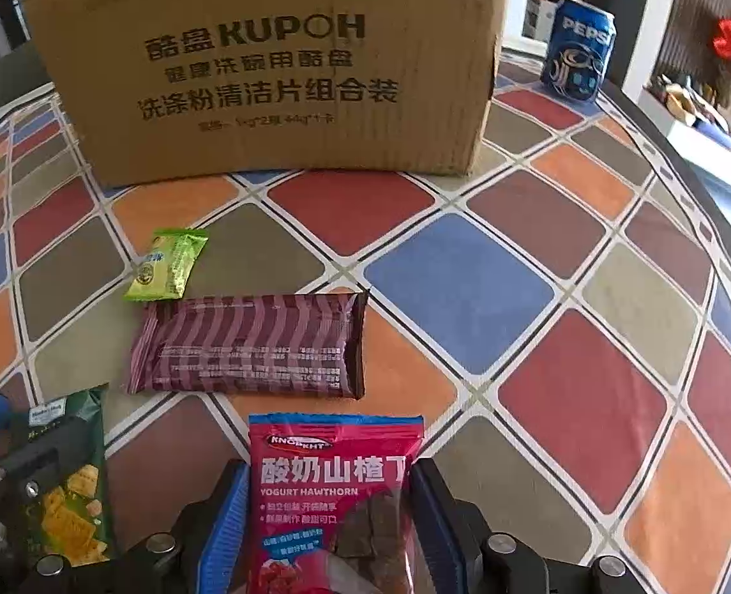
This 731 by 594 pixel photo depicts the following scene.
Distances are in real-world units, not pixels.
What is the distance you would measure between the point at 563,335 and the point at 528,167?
0.426 feet

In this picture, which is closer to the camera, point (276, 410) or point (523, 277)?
point (276, 410)

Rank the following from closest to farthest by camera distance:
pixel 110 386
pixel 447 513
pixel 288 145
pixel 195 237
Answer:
pixel 447 513, pixel 110 386, pixel 195 237, pixel 288 145

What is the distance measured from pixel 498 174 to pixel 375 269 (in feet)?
0.372

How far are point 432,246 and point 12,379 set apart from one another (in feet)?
0.717

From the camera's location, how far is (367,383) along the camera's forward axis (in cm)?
14.0

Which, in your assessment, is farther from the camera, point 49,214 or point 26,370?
point 49,214

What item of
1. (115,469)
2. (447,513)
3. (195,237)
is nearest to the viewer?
(447,513)

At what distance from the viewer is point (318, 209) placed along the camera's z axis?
0.197 m

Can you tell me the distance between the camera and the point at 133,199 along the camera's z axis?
0.686ft

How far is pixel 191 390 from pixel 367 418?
67mm

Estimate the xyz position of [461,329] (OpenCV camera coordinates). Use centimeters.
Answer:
(3.9, 1.2, 15.5)

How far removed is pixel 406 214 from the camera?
0.643ft

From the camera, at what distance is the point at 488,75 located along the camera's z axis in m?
0.161

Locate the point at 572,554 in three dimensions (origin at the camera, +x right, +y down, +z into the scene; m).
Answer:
(0.075, 0.084, 0.101)

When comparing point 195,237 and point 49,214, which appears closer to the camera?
point 195,237

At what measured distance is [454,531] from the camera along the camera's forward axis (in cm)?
7.5

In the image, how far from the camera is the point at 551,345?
15.3 centimetres

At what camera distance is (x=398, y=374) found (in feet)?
0.467

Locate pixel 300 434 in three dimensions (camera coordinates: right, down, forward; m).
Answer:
(-0.019, 0.041, 0.112)

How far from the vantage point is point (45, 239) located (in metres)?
0.193

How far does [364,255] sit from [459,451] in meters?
0.094

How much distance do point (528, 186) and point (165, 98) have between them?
0.209 metres
